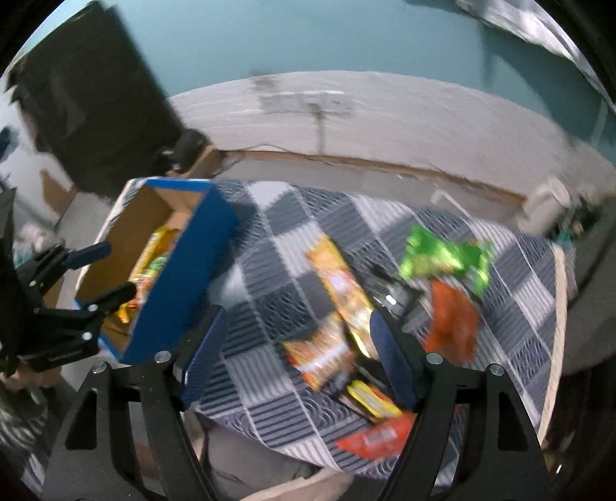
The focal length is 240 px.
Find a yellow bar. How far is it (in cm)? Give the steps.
Position in the image: (340, 293)
Endpoints: (334, 304), (362, 289)
Span in the image = √((362 − 334)² + (304 − 289)²) = 32 px
Physical span ≈ 4.1 cm
Distance from the camera = focal length × physical span ÷ span in the image = 240 × 4.1 ÷ 32 = 30.7 cm
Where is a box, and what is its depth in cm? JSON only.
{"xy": [169, 270], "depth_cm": 29.5}
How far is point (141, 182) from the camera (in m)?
0.588
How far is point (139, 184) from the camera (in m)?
0.588
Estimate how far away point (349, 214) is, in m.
0.376
